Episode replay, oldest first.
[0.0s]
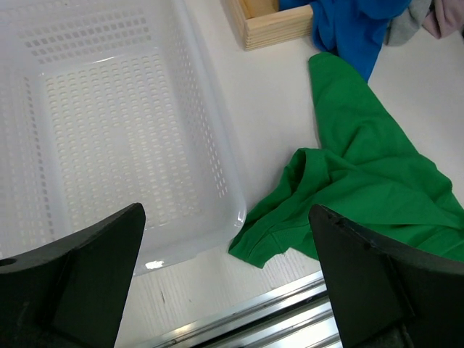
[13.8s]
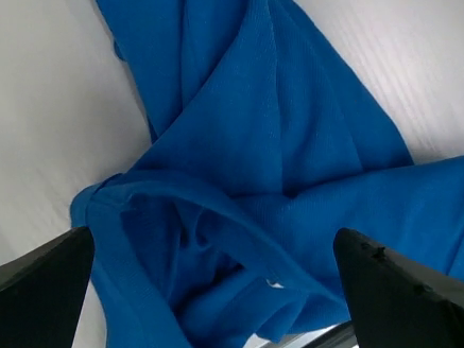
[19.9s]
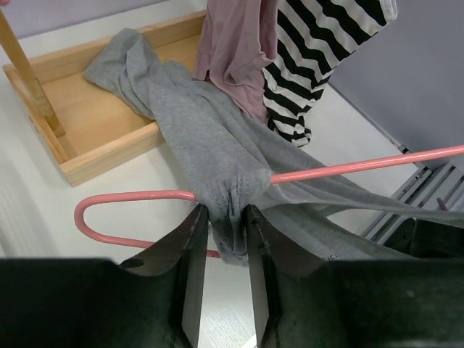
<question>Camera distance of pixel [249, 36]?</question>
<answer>39.9 centimetres</answer>
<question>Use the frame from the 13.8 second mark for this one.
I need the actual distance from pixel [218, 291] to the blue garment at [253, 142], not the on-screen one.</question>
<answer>9.1 centimetres</answer>
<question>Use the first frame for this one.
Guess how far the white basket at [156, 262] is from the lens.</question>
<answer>26.4 centimetres</answer>
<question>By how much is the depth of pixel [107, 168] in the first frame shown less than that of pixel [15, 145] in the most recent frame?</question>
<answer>7.5 centimetres</answer>
